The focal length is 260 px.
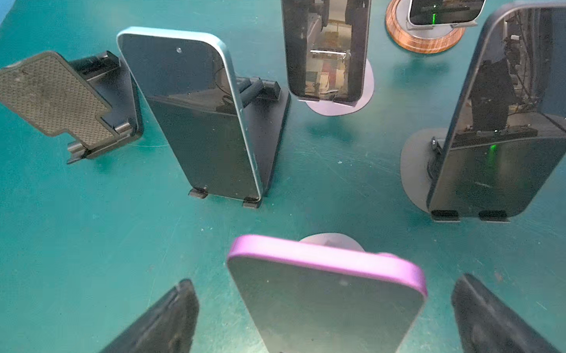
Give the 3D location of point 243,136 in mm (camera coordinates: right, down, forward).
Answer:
(-27, -28, 192)

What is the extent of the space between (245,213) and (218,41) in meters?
0.165

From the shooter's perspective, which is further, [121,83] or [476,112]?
[121,83]

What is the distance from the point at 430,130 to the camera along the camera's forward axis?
0.247 metres

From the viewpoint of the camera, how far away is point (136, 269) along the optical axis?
0.946ft

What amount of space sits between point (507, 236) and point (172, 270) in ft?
1.006

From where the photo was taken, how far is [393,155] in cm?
25.1

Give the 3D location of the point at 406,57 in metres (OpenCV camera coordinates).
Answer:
(0.141, -0.128, 0.272)

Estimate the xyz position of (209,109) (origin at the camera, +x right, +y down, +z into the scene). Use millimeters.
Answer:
(-48, -43, 183)

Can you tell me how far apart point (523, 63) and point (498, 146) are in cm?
5.2

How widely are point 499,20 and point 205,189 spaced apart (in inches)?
9.64

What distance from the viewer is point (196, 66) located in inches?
6.29

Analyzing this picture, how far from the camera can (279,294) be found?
0.113 m

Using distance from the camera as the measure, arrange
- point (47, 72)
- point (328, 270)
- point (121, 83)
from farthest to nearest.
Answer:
point (121, 83)
point (47, 72)
point (328, 270)

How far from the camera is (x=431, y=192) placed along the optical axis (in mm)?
181

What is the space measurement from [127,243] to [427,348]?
289mm

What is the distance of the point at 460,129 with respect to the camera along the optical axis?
0.454ft

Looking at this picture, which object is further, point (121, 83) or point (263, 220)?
point (121, 83)

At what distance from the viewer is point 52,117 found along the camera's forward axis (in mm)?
284

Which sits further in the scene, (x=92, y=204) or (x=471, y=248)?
(x=92, y=204)

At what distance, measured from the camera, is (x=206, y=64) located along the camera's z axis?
6.16 inches

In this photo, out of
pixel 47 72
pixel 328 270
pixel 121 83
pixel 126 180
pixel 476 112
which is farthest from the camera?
pixel 121 83

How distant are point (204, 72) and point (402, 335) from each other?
16.2 cm
